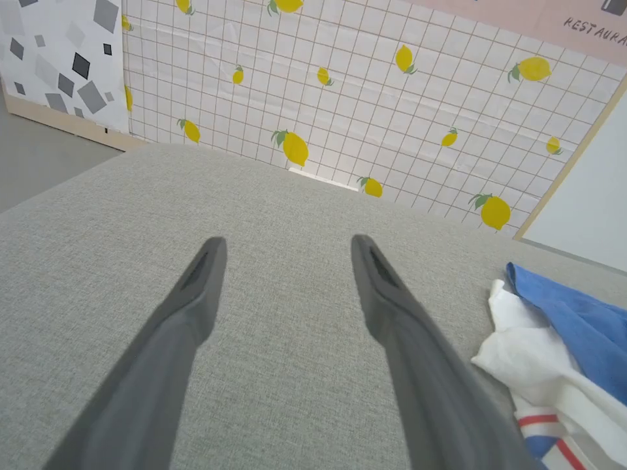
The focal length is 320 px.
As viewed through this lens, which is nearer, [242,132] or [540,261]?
[540,261]

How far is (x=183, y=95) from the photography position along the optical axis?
88.3cm

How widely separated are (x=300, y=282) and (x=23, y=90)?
1329 mm

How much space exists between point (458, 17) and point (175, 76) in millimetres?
731

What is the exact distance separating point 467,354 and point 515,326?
0.062 m

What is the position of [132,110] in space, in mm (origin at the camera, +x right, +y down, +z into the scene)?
(-574, -398, 934)

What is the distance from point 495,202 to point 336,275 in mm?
797

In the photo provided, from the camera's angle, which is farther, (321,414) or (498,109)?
(498,109)

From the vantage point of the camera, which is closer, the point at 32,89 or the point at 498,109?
the point at 498,109

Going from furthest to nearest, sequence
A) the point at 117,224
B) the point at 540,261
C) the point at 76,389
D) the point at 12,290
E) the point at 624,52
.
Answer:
1. the point at 624,52
2. the point at 540,261
3. the point at 117,224
4. the point at 12,290
5. the point at 76,389

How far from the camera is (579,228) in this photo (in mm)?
1095

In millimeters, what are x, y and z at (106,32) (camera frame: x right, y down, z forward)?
(-588, -580, 811)

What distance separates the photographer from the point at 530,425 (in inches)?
8.20

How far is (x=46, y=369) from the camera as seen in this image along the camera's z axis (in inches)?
6.28

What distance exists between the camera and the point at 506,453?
5.3cm

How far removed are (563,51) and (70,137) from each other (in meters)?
1.446

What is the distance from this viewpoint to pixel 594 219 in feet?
3.515

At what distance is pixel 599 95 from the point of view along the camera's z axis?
737mm

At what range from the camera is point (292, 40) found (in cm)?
76.7

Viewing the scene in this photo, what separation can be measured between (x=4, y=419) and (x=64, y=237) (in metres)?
0.146

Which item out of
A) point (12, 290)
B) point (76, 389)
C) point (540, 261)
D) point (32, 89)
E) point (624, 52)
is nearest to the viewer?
point (76, 389)

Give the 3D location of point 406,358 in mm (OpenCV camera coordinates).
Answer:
(20, 26, 70)

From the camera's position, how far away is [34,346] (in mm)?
166
